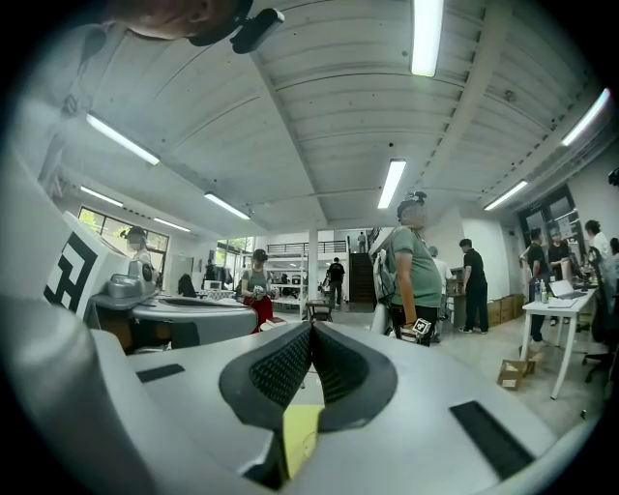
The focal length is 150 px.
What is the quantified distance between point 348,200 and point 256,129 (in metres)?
2.413

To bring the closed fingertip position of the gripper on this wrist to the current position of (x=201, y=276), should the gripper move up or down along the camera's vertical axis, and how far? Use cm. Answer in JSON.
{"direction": "down", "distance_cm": 113.1}

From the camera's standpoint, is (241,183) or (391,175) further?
(241,183)

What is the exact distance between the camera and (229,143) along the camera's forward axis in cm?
168.3

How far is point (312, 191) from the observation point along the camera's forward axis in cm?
265.2

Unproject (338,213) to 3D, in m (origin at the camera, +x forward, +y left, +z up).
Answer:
(3.958, -0.754, 0.990)

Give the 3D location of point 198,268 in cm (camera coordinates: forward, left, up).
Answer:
(529.7, 478.8, -83.9)

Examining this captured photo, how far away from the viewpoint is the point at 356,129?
152.7 centimetres

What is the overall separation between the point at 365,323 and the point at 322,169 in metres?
4.020

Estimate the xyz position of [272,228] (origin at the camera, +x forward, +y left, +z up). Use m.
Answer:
(4.834, 1.317, 0.681)

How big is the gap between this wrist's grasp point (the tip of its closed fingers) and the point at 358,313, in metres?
4.430

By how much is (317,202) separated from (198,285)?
592.2 cm

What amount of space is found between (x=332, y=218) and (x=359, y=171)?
200.8 centimetres

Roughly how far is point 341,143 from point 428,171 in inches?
63.47

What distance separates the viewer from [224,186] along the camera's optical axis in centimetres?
262.3

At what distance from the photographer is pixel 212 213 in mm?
3633

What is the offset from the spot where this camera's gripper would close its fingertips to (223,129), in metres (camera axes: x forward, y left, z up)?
(1.333, 1.150, 1.645)

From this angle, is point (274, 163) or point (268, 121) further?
point (274, 163)

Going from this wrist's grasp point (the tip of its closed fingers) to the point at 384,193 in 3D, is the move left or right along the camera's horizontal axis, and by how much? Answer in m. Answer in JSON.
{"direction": "right", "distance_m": 1.223}

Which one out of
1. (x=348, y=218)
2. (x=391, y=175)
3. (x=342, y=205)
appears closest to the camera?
(x=391, y=175)

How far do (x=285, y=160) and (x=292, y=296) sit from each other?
372.2 centimetres

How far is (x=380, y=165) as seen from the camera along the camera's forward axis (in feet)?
6.970

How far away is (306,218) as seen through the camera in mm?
4286

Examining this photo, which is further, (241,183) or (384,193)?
(241,183)

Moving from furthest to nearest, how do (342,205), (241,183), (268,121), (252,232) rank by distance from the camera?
1. (252,232)
2. (342,205)
3. (241,183)
4. (268,121)

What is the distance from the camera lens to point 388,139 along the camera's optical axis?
161.2 centimetres

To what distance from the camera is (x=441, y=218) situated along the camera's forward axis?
10.801 feet
